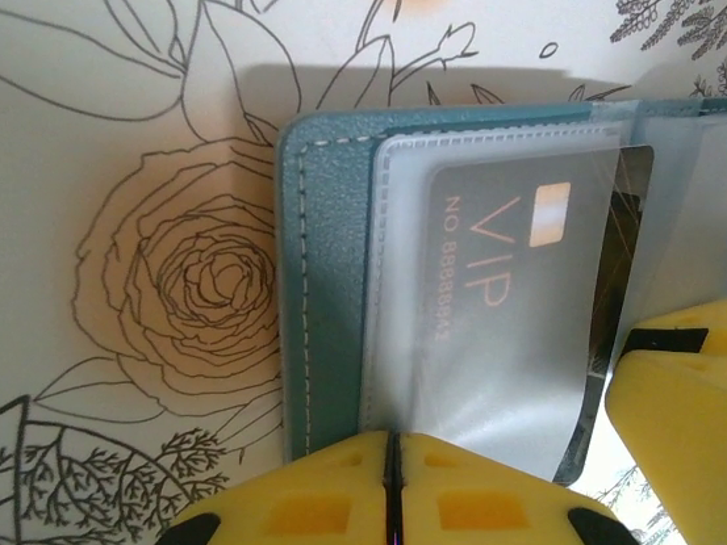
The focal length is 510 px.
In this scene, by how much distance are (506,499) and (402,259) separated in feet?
0.119

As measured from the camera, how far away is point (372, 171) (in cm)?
7.1

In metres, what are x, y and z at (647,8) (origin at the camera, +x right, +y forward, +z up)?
(0.055, 0.096, 0.051)

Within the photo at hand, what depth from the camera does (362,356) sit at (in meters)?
0.082

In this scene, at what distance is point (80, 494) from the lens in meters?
0.073

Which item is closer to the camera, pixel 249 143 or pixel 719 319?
pixel 249 143

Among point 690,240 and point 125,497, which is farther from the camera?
point 690,240

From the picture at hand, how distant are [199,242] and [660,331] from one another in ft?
0.328

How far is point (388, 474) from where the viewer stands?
0.242 feet

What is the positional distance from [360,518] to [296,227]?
0.038 meters

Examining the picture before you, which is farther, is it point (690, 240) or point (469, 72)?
point (690, 240)

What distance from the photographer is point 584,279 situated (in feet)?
0.327

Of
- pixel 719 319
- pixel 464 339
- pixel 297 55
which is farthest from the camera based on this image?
pixel 719 319

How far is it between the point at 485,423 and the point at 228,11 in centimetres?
8.1

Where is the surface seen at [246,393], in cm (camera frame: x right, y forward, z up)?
(-1.8, 8.1, -1.9)

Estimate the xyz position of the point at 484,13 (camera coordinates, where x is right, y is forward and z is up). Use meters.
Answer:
(0.019, 0.079, 0.040)

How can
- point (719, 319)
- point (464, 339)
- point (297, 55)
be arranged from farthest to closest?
1. point (719, 319)
2. point (464, 339)
3. point (297, 55)

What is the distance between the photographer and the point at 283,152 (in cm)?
6.5

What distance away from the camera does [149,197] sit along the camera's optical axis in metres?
0.064

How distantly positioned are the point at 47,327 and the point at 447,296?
5.6cm

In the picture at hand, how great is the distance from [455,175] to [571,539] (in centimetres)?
5.0

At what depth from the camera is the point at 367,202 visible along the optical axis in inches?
2.84

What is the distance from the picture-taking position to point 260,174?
0.229 feet
